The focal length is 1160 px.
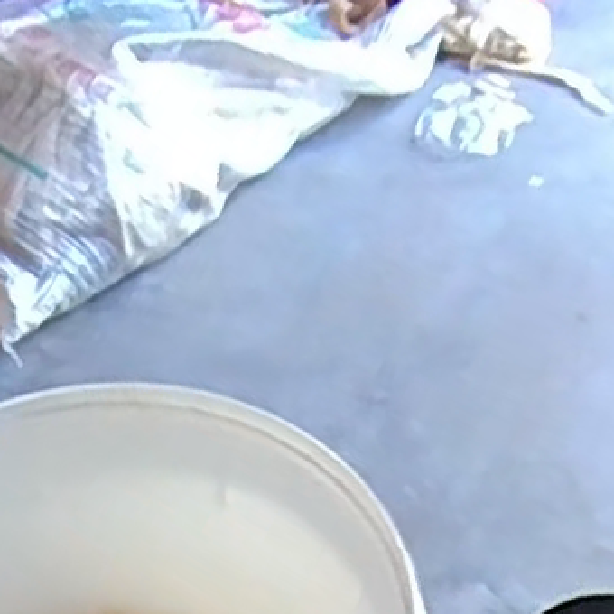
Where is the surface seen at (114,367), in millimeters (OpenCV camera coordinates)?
(-202, 63, 1208)

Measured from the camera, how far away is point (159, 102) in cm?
131.2

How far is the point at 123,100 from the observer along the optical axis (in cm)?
128.1

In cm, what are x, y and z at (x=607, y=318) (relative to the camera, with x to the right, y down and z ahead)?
(33.8, 1.4, 131.6)

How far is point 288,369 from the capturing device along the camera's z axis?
124.1cm

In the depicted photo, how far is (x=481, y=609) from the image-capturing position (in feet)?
3.25

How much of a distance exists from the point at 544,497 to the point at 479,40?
955 millimetres

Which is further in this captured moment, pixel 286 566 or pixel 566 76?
pixel 566 76

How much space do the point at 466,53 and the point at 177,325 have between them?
2.605ft

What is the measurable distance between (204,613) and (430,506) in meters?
0.38

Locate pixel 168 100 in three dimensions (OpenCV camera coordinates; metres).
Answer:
(-0.157, -0.234, 1.322)

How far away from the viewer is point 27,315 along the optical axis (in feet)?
3.85

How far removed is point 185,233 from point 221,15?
1.369ft

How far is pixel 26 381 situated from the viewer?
1.18m

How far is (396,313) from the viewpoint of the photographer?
4.328ft

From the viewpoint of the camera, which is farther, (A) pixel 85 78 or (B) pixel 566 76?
(B) pixel 566 76

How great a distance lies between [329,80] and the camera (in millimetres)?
1536

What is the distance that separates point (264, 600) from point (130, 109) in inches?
27.84

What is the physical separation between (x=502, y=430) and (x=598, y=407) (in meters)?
0.11

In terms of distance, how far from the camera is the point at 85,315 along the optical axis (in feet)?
4.20

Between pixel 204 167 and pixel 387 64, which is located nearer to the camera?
pixel 204 167

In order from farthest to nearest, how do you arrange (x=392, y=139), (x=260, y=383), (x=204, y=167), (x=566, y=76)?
(x=566, y=76), (x=392, y=139), (x=204, y=167), (x=260, y=383)

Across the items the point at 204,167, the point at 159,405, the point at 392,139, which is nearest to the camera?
the point at 159,405
